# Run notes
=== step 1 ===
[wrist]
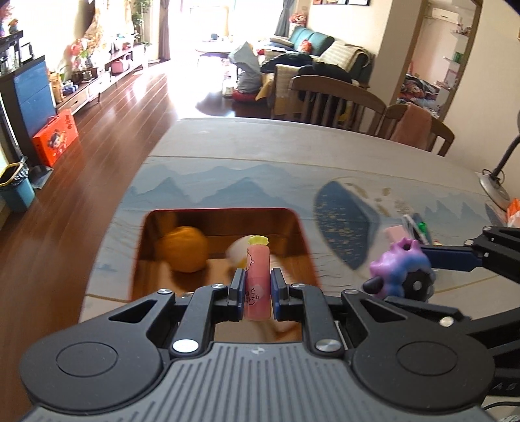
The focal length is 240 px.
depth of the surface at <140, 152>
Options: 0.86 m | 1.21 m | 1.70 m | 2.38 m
1.70 m
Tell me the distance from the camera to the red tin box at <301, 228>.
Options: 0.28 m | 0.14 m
0.28 m
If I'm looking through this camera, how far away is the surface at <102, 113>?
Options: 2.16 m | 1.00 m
2.16 m
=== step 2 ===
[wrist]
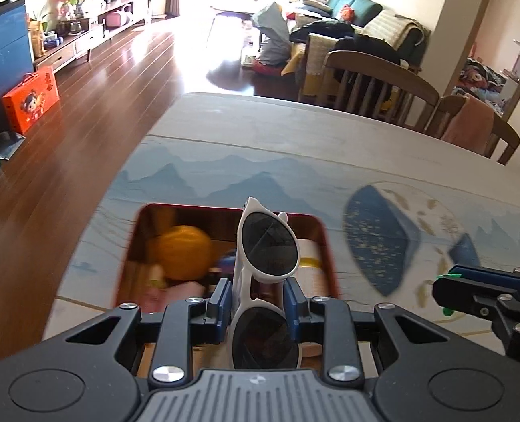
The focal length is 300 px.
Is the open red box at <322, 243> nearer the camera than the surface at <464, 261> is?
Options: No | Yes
Yes
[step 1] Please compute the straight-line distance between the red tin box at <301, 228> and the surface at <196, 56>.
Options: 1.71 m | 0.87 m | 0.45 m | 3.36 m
3.36 m
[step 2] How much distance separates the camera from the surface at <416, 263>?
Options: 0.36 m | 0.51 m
0.36 m
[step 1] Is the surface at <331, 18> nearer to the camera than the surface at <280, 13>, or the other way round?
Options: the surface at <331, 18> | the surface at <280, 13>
the surface at <331, 18>
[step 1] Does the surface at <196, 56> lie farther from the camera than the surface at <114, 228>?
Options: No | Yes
Yes
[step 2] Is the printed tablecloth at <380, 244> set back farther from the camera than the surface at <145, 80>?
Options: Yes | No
No
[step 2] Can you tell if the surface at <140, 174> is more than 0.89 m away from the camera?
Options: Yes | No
No
